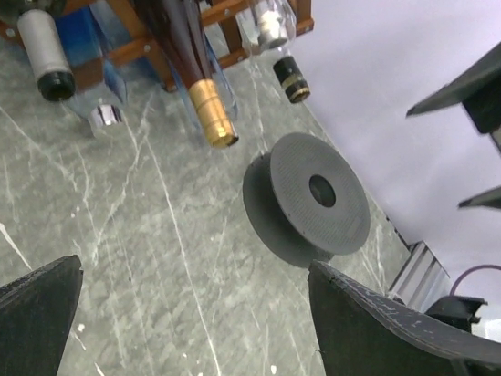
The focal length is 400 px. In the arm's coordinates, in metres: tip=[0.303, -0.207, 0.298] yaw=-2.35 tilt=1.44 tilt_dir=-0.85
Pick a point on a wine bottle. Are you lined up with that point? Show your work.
Wine bottle: at (169, 17)
Going straight down, the gripper lands at: (48, 374)
Offset right in the picture ≈ 0.018 m
Offset up in the picture ≈ 0.327 m
Picture right, in the arm's axes = (cos(yaw), sin(yaw)) = (cos(-2.35), sin(-2.35)) = (-0.703, -0.711)
Picture up, in the arm's axes = (-sin(yaw), cos(yaw)) = (0.711, -0.703)
Move = offset right × picture right + offset up × picture up = 0.018 × (-0.703, -0.711) + 0.327 × (0.711, -0.703) = (0.220, -0.243) m
New position = tip + move = (0.303, -0.207) + (0.220, -0.243) = (0.523, -0.450) m
Length of the move = √(0.220² + (-0.243)²) = 0.328 m
Lined up (within 0.02 m)? 0.328 ≥ 0.02, so no
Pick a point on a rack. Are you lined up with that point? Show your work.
Rack: at (141, 47)
Going straight down, the gripper lands at: (48, 374)
Offset right in the picture ≈ 0.012 m
Offset up in the picture ≈ 0.359 m
Picture right, in the arm's axes = (cos(yaw), sin(yaw)) = (cos(-2.35), sin(-2.35)) = (-0.703, -0.711)
Picture up, in the arm's axes = (-sin(yaw), cos(yaw)) = (0.711, -0.703)
Move = offset right × picture right + offset up × picture up = 0.012 × (-0.703, -0.711) + 0.359 × (0.711, -0.703) = (0.247, -0.261) m
New position = tip + move = (0.303, -0.207) + (0.247, -0.261) = (0.550, -0.468) m
Length of the move = √(0.247² + (-0.261)²) = 0.359 m
Lined up (within 0.02 m)? 0.359 ≥ 0.02, so no
